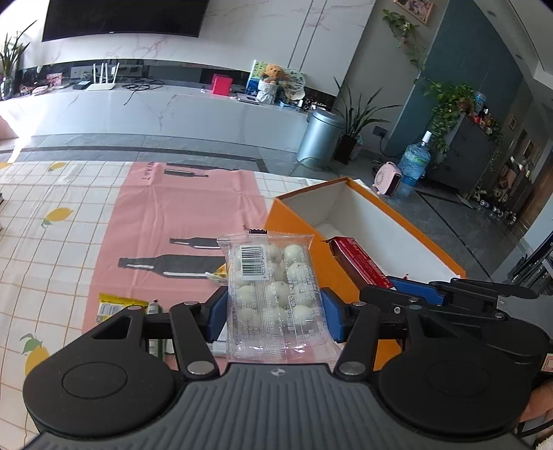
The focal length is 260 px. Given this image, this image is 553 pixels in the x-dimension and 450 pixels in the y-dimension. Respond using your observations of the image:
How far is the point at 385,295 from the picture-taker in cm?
16.0

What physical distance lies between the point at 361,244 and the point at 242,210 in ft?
0.834

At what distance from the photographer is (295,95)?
1.776m

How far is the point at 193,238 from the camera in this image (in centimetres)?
40.6

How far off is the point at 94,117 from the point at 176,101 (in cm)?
59.4

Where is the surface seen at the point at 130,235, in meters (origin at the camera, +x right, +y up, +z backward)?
(-0.236, -0.006, -0.366)

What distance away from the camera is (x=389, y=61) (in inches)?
70.21

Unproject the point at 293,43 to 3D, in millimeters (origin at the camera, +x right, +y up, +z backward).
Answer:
(123, 1407, -1555)

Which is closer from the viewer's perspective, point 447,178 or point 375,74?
point 375,74

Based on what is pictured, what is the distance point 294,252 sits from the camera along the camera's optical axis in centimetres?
15.7

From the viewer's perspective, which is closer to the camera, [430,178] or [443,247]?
[443,247]

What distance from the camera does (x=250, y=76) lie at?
1.662 metres

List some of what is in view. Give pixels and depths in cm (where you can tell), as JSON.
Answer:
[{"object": "orange box", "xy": [430, 245], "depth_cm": 41.6}, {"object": "yellow packet", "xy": [114, 306]}]

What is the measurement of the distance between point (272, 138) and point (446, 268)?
5.405ft

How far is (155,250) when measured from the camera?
362mm

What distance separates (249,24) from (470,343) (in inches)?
79.11

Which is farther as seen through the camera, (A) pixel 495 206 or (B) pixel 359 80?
(A) pixel 495 206

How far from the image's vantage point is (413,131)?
7.693 feet
